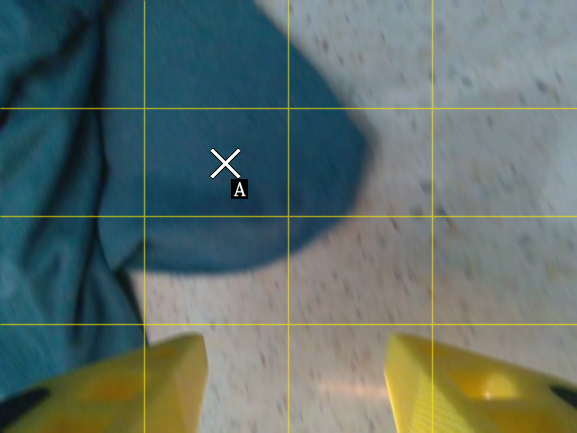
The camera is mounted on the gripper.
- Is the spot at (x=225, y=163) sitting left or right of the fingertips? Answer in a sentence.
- Horizontally, the spot at (x=225, y=163) is offset from the gripper to the left.
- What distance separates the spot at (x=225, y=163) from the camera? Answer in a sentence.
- Judging by eye, the spot at (x=225, y=163) is 132 millimeters from the camera.
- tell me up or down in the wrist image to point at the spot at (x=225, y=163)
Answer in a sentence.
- Judging by the wrist camera, the tool tip reaches alignment with the spot at (x=225, y=163) by moving up.
